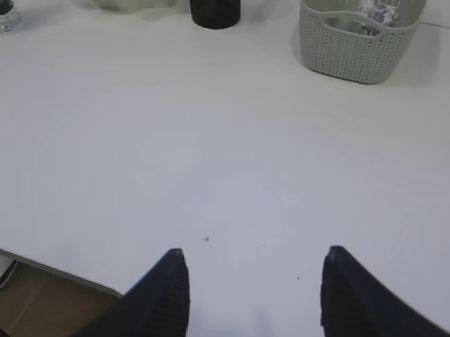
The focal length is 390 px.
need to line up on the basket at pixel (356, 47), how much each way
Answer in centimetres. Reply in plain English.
13.7 cm right and 1.6 cm up in the gripper's own frame.
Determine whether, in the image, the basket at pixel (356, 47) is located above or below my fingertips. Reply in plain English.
The basket at pixel (356, 47) appears above the fingertips in the image.
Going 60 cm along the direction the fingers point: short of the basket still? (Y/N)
N.
